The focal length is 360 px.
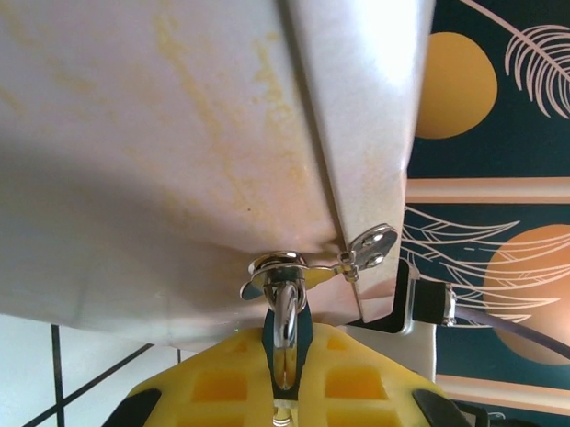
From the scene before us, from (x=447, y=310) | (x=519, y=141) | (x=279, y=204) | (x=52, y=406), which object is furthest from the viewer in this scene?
(x=519, y=141)

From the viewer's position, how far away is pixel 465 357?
632mm

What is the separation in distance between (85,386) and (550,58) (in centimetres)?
72.4

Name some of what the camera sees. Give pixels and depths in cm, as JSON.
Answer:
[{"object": "hasp", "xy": [282, 267], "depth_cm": 8.2}]

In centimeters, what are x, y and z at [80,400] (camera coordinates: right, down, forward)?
(-10.1, 9.3, 17.7)

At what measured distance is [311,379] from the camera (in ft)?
0.221

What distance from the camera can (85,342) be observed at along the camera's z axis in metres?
0.180

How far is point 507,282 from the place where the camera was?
0.606 m

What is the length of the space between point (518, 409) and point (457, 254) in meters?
0.281

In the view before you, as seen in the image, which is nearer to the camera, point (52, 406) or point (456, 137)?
point (52, 406)

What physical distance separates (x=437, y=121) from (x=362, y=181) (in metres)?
0.626

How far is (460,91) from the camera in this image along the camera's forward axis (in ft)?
1.994

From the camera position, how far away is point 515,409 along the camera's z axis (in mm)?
617

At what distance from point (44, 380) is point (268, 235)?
14.8 centimetres

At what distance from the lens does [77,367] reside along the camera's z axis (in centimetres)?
17.5

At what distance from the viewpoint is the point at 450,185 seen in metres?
0.621

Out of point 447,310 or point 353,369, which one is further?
point 447,310

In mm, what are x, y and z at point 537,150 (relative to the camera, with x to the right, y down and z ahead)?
(403, -101, 582)
